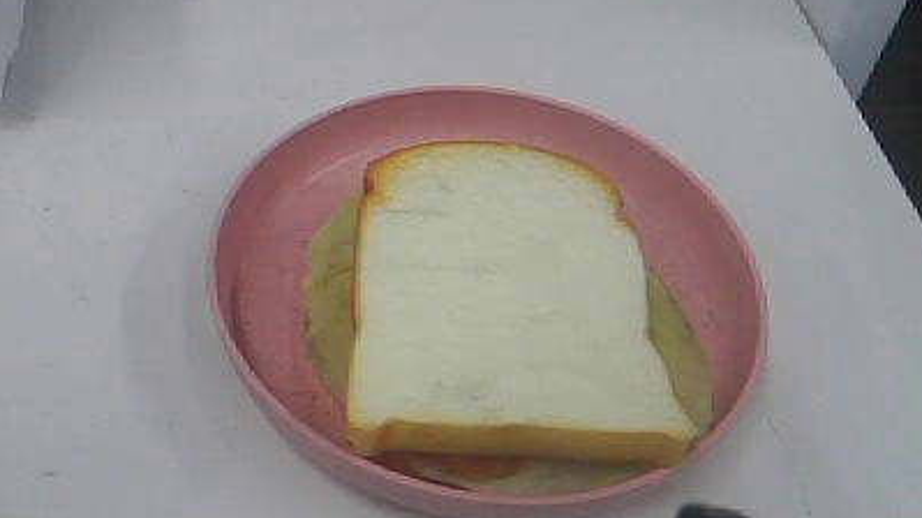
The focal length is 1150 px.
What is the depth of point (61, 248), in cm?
47.8
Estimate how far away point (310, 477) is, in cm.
41.0
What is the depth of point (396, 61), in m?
0.57
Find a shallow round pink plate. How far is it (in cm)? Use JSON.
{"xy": [287, 197], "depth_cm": 48.1}
